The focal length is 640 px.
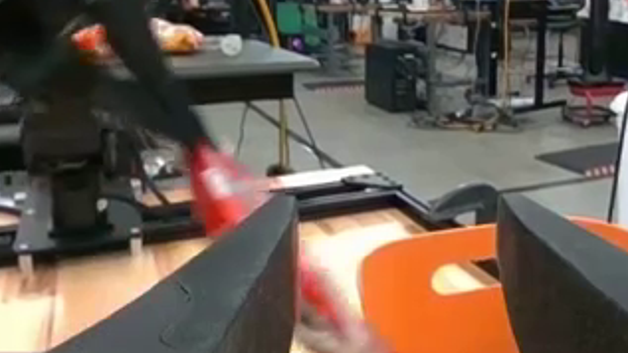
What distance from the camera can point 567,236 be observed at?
0.086 metres

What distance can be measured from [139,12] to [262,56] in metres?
0.870

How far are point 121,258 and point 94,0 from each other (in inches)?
19.02

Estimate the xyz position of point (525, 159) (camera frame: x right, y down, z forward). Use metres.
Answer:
(1.229, -0.101, 3.649)

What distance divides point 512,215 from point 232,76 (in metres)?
0.974

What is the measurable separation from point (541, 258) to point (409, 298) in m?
0.335

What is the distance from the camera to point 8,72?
0.244 m

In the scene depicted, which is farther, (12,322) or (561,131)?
(561,131)

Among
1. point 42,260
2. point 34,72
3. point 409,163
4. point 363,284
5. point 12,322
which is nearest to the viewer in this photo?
point 34,72

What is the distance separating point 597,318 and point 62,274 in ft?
2.126

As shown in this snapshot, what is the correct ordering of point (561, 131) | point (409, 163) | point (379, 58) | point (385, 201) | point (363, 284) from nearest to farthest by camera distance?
1. point (363, 284)
2. point (385, 201)
3. point (409, 163)
4. point (561, 131)
5. point (379, 58)

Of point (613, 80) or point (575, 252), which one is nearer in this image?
point (575, 252)

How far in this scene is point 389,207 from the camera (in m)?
0.806

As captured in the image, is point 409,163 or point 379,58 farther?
point 379,58

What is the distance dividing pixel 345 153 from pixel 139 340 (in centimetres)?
377.5

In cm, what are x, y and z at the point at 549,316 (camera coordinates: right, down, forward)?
(3.1, 1.8, 8.6)

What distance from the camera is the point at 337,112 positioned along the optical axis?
4.861 meters

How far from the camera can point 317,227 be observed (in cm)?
75.8

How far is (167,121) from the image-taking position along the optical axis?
10.75 inches

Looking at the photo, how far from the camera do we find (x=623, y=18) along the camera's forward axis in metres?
4.467

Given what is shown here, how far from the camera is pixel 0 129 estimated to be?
92.9 cm

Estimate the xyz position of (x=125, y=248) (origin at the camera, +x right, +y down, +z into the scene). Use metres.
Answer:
(-0.201, 0.075, 0.709)

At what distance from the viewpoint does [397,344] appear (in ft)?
1.357
